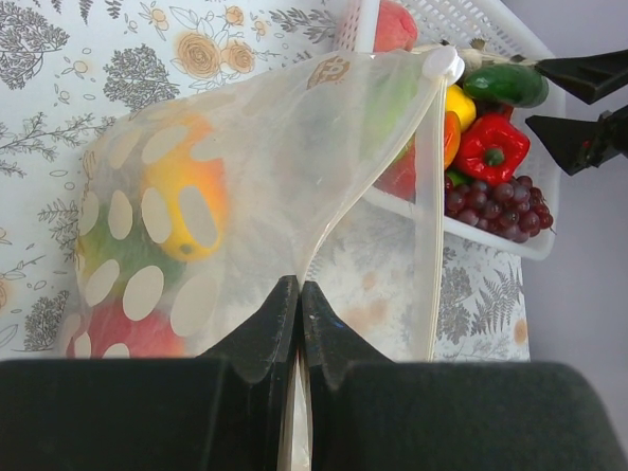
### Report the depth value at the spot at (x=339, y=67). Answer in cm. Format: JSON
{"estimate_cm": 19.8}

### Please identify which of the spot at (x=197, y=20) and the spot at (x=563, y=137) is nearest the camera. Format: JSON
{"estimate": "spot at (x=197, y=20)"}

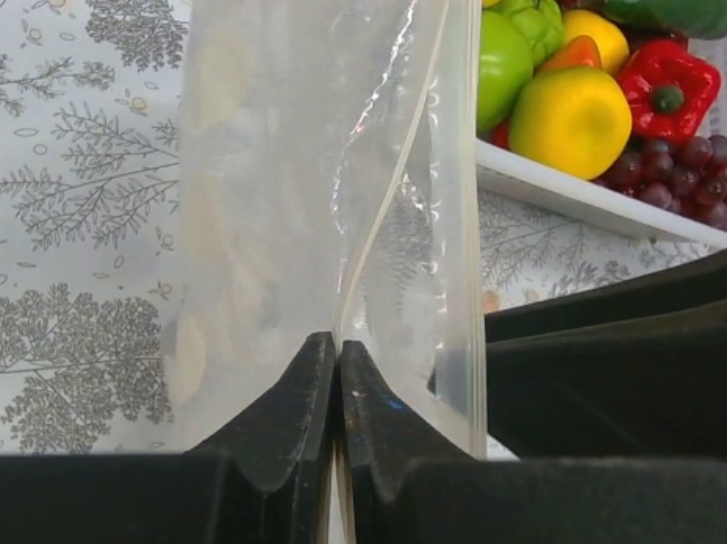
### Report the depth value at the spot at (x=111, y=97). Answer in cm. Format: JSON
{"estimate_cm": 34.9}

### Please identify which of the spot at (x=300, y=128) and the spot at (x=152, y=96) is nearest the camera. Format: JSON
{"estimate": "spot at (x=300, y=128)"}

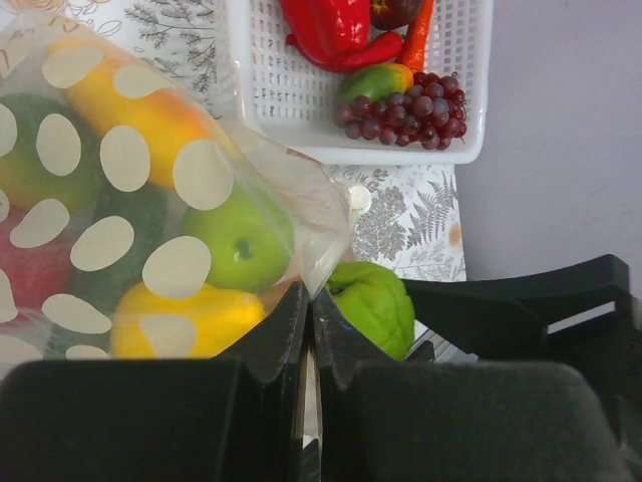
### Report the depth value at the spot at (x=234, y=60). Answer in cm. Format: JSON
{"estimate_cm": 25.8}

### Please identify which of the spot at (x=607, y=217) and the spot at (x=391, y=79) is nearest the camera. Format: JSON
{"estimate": "spot at (x=391, y=79)"}

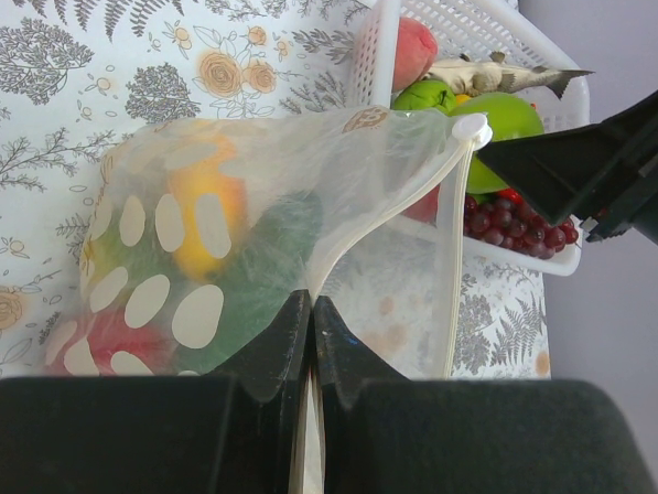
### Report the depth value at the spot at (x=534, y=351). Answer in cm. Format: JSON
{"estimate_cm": 66.9}

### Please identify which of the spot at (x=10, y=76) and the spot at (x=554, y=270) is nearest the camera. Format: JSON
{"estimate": "spot at (x=10, y=76)"}

